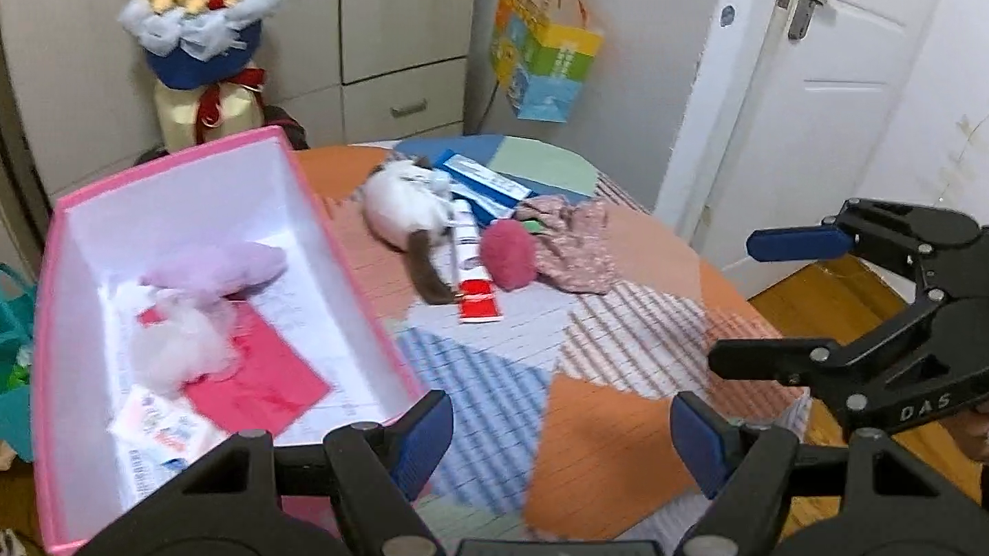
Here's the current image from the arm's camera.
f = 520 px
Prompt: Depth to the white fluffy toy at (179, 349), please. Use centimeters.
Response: 27.2

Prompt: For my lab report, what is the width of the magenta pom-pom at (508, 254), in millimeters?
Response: 45

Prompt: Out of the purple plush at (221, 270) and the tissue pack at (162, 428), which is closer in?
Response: tissue pack

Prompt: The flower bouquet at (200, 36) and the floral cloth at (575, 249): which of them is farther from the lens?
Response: flower bouquet

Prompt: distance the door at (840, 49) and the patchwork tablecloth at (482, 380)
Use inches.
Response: 38.7

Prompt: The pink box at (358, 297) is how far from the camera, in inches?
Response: 10.2

